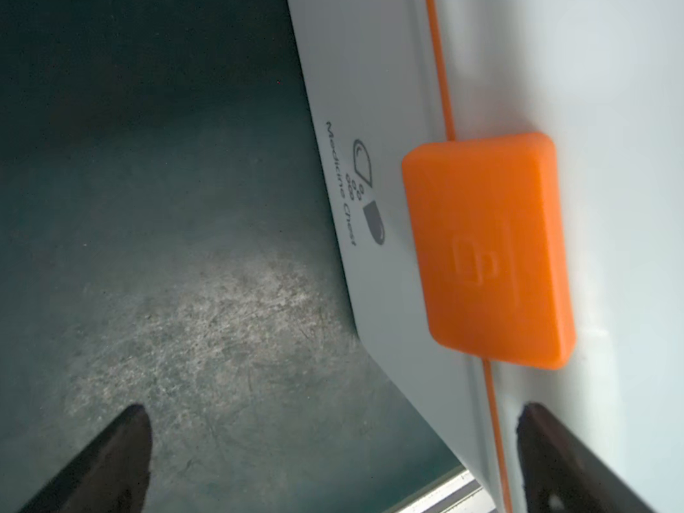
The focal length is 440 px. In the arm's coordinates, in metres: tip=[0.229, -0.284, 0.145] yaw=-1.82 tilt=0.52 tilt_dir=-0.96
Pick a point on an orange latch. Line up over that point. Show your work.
Orange latch: at (488, 250)
Going straight down, the gripper lands at: (241, 276)
Gap right in the picture ≈ 0.036 m
Gap up in the picture ≈ 0.037 m
Picture right, in the arm's axes = (cos(yaw), sin(yaw)) = (cos(-1.82), sin(-1.82)) = (-0.247, -0.969)
Picture up, in the arm's axes = (-sin(yaw), cos(yaw)) = (0.969, -0.247)
Move = gap right × picture right + gap up × picture up = 0.036 × (-0.247, -0.969) + 0.037 × (0.969, -0.247) = (0.027, -0.044) m
Target = tip + move = (0.229, -0.284) + (0.027, -0.044) = (0.256, -0.328) m
Distance to move = √(0.027² + (-0.044)²) = 0.052 m
Lined up already (within 0.02 m)? 0.052 ≥ 0.02, so no
